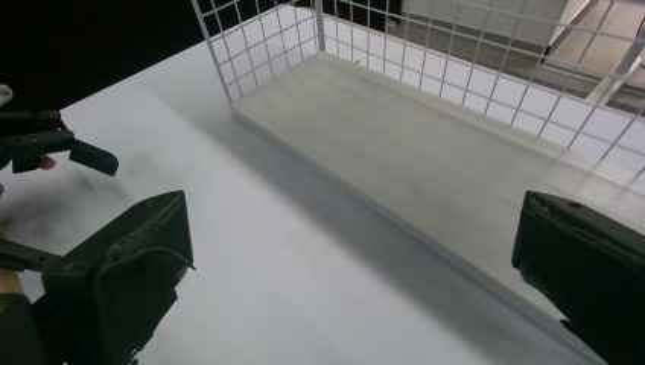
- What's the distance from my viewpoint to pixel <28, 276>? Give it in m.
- 0.276 m
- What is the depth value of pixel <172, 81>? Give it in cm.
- 45.4 cm
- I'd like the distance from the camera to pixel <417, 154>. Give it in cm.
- 30.0 cm
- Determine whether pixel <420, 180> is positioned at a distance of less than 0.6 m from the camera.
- yes
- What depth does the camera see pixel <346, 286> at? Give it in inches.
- 9.6 in
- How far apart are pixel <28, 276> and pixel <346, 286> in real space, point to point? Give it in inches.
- 10.5 in
